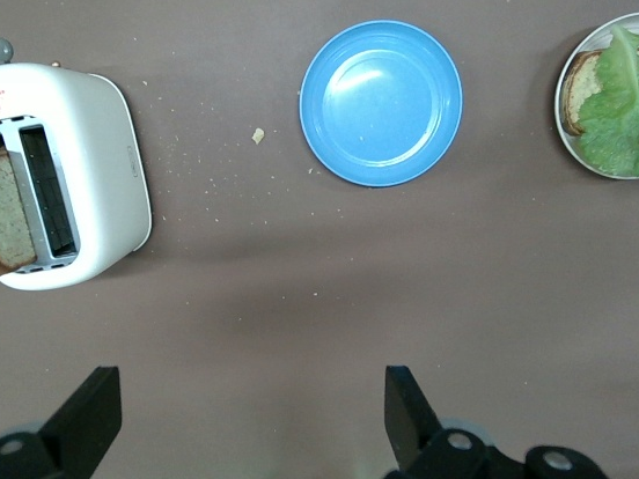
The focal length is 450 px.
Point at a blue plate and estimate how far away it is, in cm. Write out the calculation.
Position in the image: (380, 96)
Endpoints: (381, 21), (381, 185)
Apparent size = 185 - 21 = 164 px
Real size: about 19.9 cm
Distance = focal length * real size / apparent size = 450 * 19.9 / 164 = 54.6 cm
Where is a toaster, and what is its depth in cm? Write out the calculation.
Position in the image: (61, 120)
Endpoints: (22, 62), (77, 282)
Apparent size = sqrt((77 - 22)^2 + (282 - 62)^2) = 227 px
Real size: about 21.6 cm
Distance = focal length * real size / apparent size = 450 * 21.6 / 227 = 42.8 cm
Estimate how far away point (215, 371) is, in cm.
63.9
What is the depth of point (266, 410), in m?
0.648
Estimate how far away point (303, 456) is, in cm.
66.0
